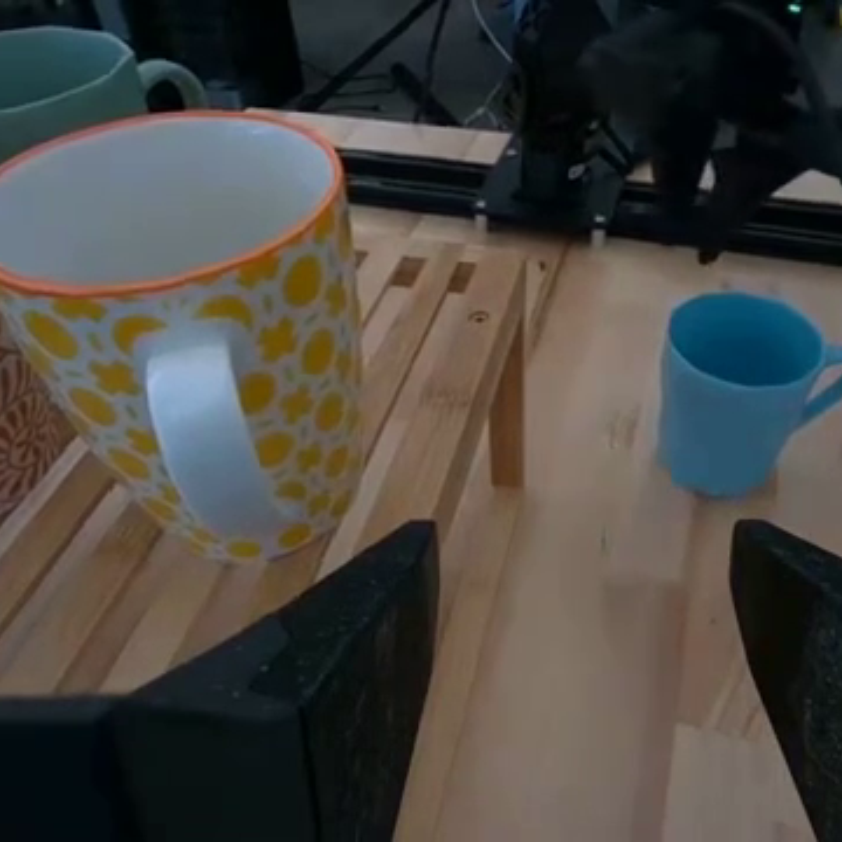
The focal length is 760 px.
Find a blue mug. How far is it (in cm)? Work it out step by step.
Pixel: (747, 354)
Edges: (660, 458), (799, 312)
Size in the image = sqrt((799 - 660)^2 + (458 - 312)^2) = 202 px
True size ≈ 11.8 cm
Depth = focal length * true size / size in the image = 760 * 11.8 / 202 = 44.4 cm
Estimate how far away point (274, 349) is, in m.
0.17
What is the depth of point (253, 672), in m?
0.06
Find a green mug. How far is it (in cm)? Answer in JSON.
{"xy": [15, 85], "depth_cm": 28.1}
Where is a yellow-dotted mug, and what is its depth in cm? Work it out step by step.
Pixel: (155, 232)
Edges: (138, 117), (192, 542)
Size in the image = sqrt((192 - 138)^2 + (542 - 117)^2) = 428 px
True size ≈ 11.7 cm
Depth = focal length * true size / size in the image = 760 * 11.7 / 428 = 20.8 cm
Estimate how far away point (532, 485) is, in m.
0.47
